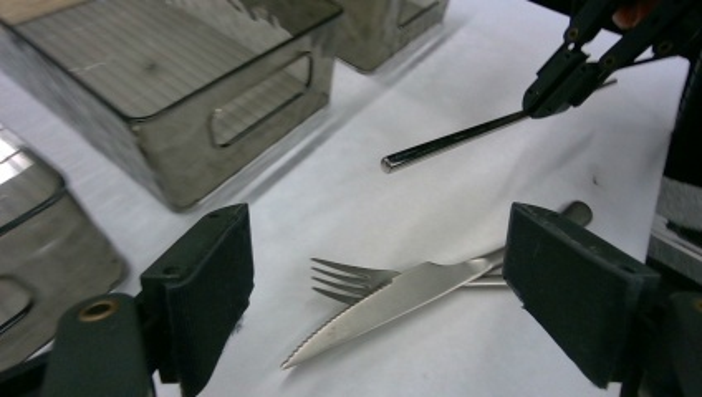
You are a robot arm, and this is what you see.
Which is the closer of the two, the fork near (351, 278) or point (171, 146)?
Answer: Point (171, 146) is the nearer one.
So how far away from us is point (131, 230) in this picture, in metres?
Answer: Looks like 0.206 metres.
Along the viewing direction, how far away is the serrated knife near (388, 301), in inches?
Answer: Somewhere near 7.5 inches.
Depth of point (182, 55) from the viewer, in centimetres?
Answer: It's roughly 30.0 centimetres from the lens.
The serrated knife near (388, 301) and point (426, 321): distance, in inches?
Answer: About 1.0 inches, straight-line.
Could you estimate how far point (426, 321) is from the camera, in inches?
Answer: 7.8 inches.
